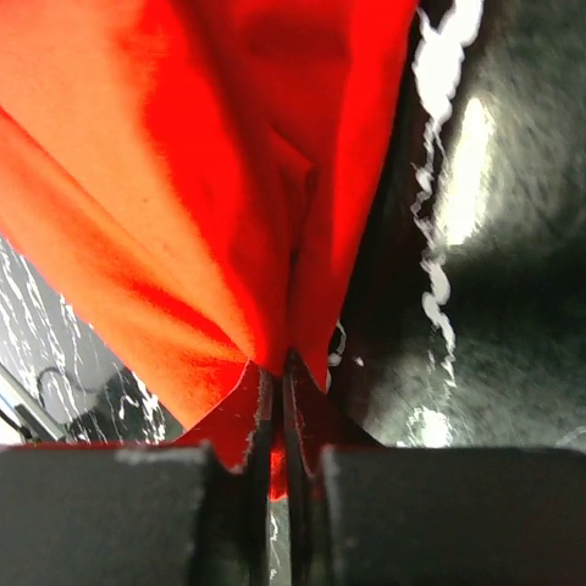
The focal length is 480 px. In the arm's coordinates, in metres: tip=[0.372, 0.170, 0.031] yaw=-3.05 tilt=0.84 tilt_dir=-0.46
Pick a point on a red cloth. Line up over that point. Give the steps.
Red cloth: at (177, 155)
Spot straight below the gripper: (324, 333)
Offset right in the image ~ -0.032 m
Offset up in the image ~ 0.060 m
Image right, in the arm's axes = (cos(yaw), sin(yaw)) = (cos(-3.05), sin(-3.05)) = (-0.996, -0.091)
Image up, in the arm's axes = (-sin(yaw), cos(yaw)) = (0.091, -0.996)
Move = offset right * image right + offset up * image up = -0.032 * (-0.996, -0.091) + 0.060 * (0.091, -0.996) = (0.037, -0.057) m
Target = tip + move = (0.372, 0.170) + (0.037, -0.057) = (0.409, 0.113) m
Length of the move = sqrt(0.037**2 + (-0.057)**2) = 0.068 m
Lined up to begin with (within 0.02 m)? 0.068 >= 0.02, so no
